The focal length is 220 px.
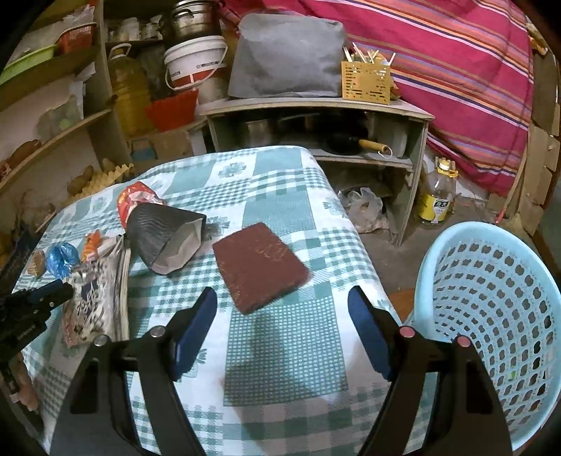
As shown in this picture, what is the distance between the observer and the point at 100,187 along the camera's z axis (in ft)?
1.863

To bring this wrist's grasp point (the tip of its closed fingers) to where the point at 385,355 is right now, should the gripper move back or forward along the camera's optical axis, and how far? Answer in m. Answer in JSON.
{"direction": "back", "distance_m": 0.064}

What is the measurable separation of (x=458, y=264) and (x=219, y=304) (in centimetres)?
27.2

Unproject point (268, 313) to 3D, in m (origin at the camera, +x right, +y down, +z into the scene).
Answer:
(-0.010, 0.063, 0.154)

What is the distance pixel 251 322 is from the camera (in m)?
0.149

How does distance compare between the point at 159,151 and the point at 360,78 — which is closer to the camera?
the point at 360,78

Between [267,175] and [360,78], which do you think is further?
[360,78]

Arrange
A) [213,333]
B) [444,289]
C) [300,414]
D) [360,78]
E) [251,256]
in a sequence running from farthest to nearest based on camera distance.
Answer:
[360,78] → [444,289] → [251,256] → [213,333] → [300,414]

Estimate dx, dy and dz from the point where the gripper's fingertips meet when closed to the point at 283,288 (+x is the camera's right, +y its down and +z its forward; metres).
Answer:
(0.001, 0.008, 0.031)

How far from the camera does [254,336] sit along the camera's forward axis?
14.0 cm

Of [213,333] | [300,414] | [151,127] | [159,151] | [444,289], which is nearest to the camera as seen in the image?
[300,414]

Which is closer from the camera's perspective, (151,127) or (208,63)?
(208,63)

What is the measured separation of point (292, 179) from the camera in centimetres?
30.0

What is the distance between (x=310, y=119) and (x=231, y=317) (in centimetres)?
92.3

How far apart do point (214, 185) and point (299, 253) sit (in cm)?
20.1

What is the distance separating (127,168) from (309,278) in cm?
83.8

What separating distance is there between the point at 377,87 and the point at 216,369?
0.717m

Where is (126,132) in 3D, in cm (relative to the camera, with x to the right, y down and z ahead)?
(-63.9, -40.6, 65.4)

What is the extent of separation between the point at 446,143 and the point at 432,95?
274 mm

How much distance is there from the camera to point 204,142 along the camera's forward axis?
27.96 inches

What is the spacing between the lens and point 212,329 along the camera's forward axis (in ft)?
0.481

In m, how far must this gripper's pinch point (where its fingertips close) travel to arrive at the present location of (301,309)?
0.036

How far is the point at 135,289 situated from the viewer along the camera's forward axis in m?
0.181

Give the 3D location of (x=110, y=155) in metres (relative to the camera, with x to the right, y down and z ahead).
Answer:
(-0.728, -0.320, 0.667)

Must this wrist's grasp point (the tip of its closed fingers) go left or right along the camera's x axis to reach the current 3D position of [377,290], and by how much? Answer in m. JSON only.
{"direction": "right", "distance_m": 0.074}

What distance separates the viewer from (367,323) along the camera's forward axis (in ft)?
0.280

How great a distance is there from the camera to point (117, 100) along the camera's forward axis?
0.530m
